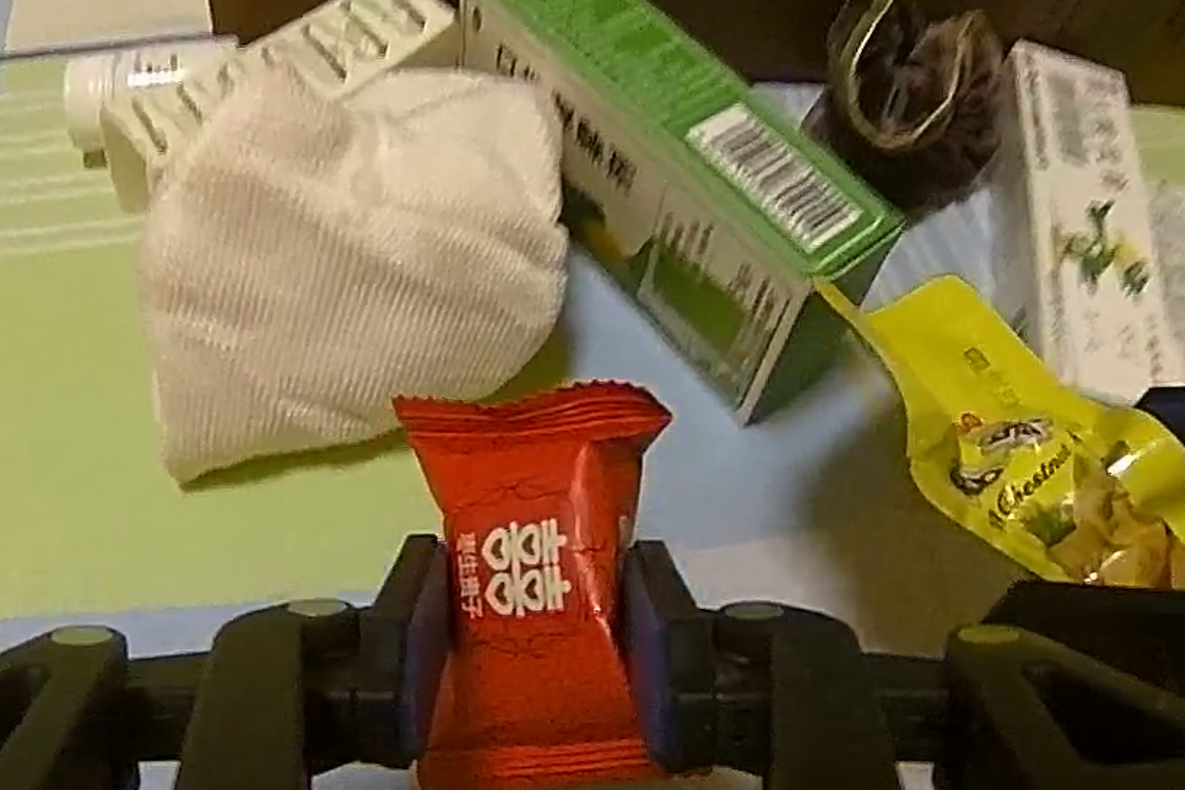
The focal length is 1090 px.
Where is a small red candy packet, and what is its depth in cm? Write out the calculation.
Pixel: (533, 481)
Opposite edges: (531, 398), (556, 784)
Size in the image = √((556 − 531)² + (784 − 398)²) = 387 px
True size ≈ 5.7 cm
Distance = focal length × true size / size in the image = 1090 × 5.7 / 387 = 16.1 cm
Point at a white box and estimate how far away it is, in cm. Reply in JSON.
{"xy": [1079, 292], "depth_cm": 24.8}
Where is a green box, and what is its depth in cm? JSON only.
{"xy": [694, 187], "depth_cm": 21.8}
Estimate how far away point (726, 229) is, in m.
0.22
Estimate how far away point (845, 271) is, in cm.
20.9
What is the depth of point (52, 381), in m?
0.23
